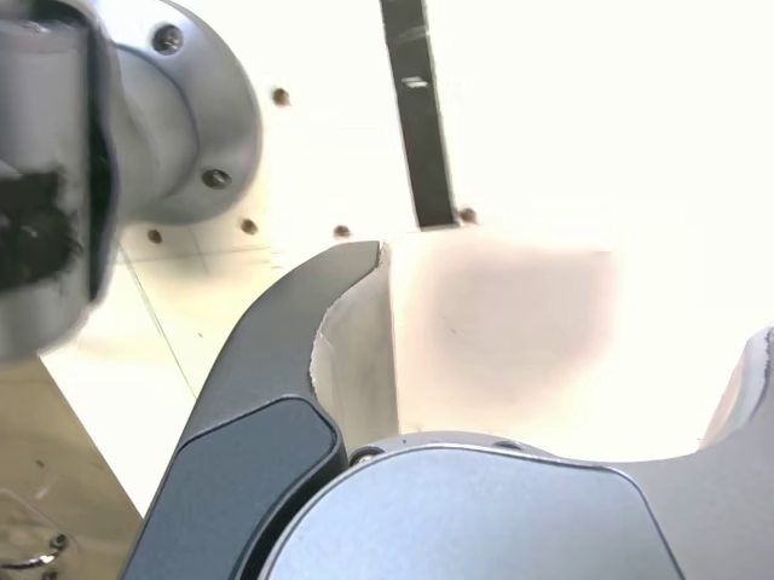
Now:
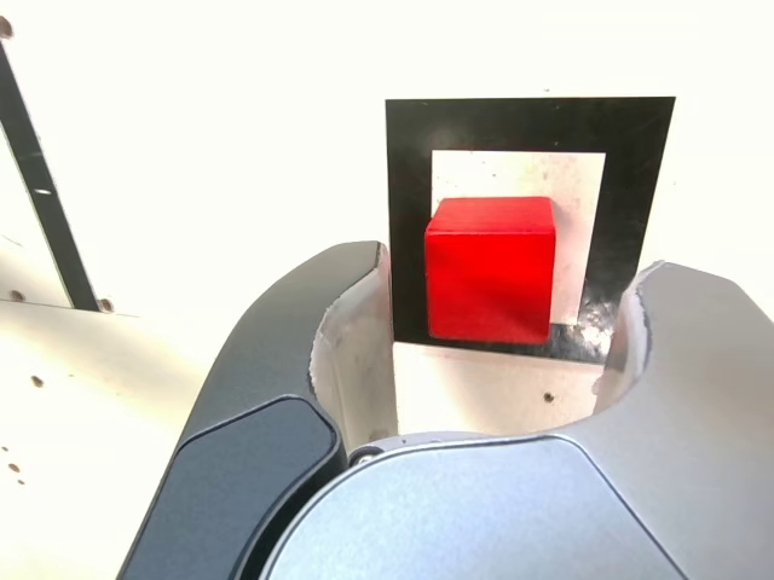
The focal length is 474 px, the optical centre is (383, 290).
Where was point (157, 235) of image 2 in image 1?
[566, 108]
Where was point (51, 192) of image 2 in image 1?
[426, 84]
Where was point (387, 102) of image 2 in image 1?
out of view
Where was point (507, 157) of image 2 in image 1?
out of view
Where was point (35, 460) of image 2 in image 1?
hidden
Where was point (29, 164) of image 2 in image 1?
[404, 50]
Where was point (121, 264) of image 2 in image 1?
[503, 157]
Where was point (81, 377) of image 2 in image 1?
[404, 319]
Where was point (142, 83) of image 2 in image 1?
out of view
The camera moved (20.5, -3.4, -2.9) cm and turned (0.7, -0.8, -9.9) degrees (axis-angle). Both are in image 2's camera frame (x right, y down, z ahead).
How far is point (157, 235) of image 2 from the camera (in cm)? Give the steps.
In image 1: (566, 108)
Lens distortion: small
Without the rotation = (566, 108) rotated by (-0.7, 0.8, 9.9) degrees = (601, 148)
Disparity in x = 601 − 157 = 444 px
Pixels from centre = 601 − 383 = 218 px
Depth = (focal length × move right − pixels from centre × move ahead) / disparity = (474 × 20.5 − 218 × (-2.9)) / 444 = (9717 − (-632.2)) / 444 = 10349.2 / 444 = 23.3 cm
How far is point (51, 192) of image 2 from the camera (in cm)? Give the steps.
In image 1: (426, 84)
Lens distortion: small
Without the rotation = (426, 84) rotated by (-0.7, 0.8, 9.9) degrees = (467, 101)
Disparity in x = 467 − 51 = 416 px
Pixels from centre = 467 − 383 = 84 px
Depth = (focal length × move right − pixels from centre × move ahead) / disparity = (474 × 20.5 − 84 × (-2.9)) / 416 = (9717 − (-243.6)) / 416 = 9960.6 / 416 = 23.9 cm
